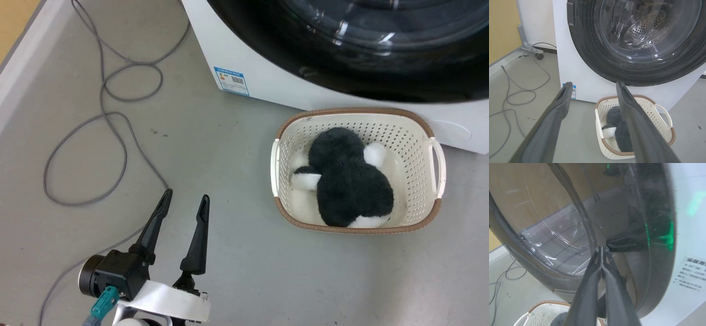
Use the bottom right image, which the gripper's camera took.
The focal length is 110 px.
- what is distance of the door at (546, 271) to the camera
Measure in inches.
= 12.8
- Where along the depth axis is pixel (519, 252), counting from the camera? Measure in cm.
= 34.0
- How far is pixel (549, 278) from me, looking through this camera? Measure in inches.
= 12.7
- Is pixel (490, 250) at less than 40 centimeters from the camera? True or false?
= false
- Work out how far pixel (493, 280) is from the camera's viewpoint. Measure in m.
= 0.733
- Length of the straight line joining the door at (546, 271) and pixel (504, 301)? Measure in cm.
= 52.9
